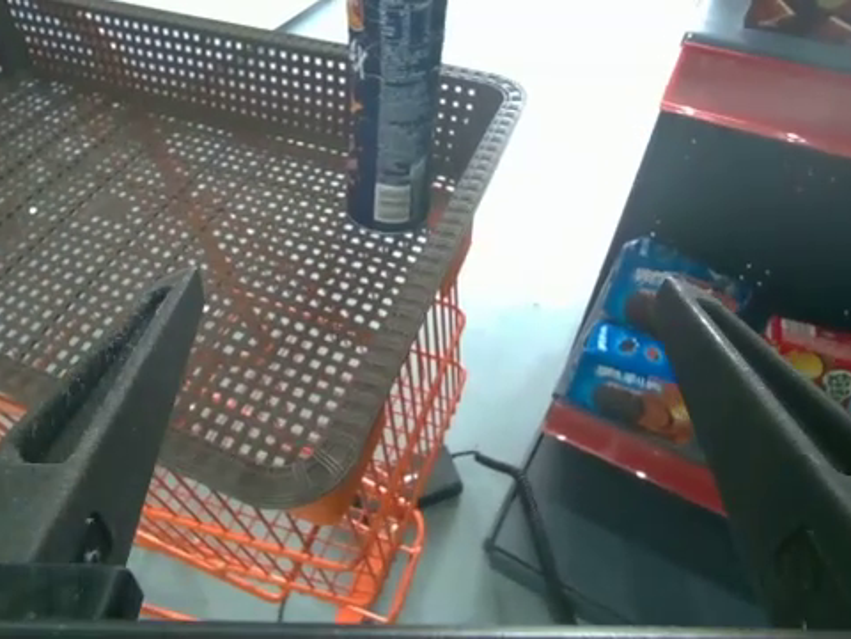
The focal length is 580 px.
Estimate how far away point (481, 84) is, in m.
0.434
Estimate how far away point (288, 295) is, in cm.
40.6
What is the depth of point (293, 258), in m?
0.427
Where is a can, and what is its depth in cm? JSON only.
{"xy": [394, 25], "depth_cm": 31.2}
